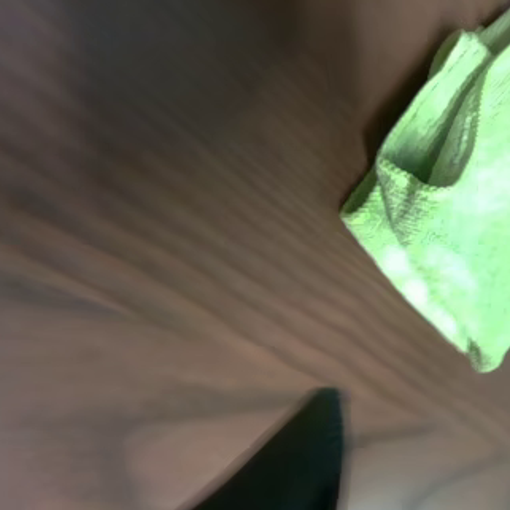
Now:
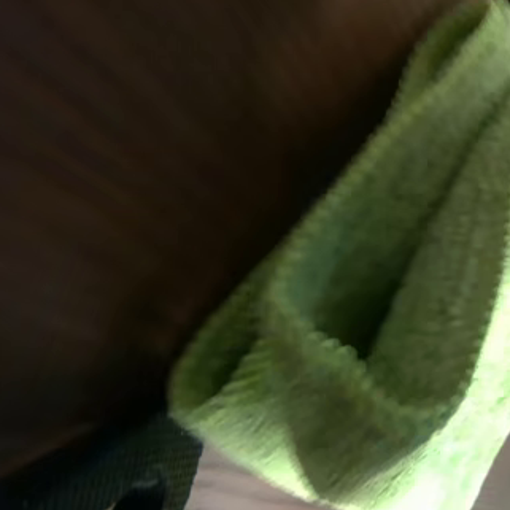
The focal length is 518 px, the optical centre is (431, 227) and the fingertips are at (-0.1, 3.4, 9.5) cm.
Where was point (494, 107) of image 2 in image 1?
[473, 79]
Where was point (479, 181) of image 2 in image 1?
[460, 116]
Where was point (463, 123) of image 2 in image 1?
[458, 88]
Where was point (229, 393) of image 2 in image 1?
[365, 207]
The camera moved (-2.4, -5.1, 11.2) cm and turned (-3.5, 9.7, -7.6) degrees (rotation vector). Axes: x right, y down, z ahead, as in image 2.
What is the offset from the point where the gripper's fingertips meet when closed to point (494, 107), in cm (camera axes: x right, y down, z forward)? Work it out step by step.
Match in image 1: (473, 79)
Lens distortion: small
Without the rotation = (473, 79) rotated by (3.5, -9.7, 7.6) degrees = (407, 46)
Parallax in x = 407 - 494 = -87 px
Pixels from centre = 407 - 431 = -24 px
Depth = (focal length * move right - pixels from centre * move ahead) / parallax = (518 * (-2.4) - (-24) * 11.2) / (-87) = (-1243.2 - (-268.8)) / (-87) = -974.4 / (-87) = 11.2 cm
Right of the camera = (x - centre x) * depth / focal length = (494 - 431) * 11.2 / 518 = 1.4 cm
Down from the camera = (y - centre y) * depth / focal length = (107 - 227) * 11.2 / 518 = -2.6 cm
Offset = (right, down, depth) - fingertips = (1.4, -2.6, 11.2) - (-0.1, 3.4, 9.5) = (1.5, -6.0, 1.7) cm
If I closed now, would that point be between the fingertips? no
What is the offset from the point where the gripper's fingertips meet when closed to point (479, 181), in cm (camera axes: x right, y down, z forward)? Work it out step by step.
Match in image 1: (460, 116)
Lens distortion: small
Without the rotation = (460, 116) rotated by (3.5, -9.7, 7.6) degrees = (389, 81)
Parallax in y = 81 - 181 = -100 px
Pixels from centre = 81 - 227 = -146 px
Depth = (focal length * move down - pixels from centre * move ahead) / parallax = (518 * (-5.1) - (-146) * 11.2) / (-100) = (-2641.8 - (-1635.2)) / (-100) = -1006.6 / (-100) = 10.1 cm
Right of the camera = (x - centre x) * depth / focal length = (479 - 431) * 10.1 / 518 = 0.9 cm
Down from the camera = (y - centre y) * depth / focal length = (181 - 227) * 10.1 / 518 = -0.9 cm
Offset = (right, down, depth) - fingertips = (0.9, -0.9, 10.1) - (-0.1, 3.4, 9.5) = (1.0, -4.3, 0.6) cm
If I closed now, would that point be between the fingertips? no
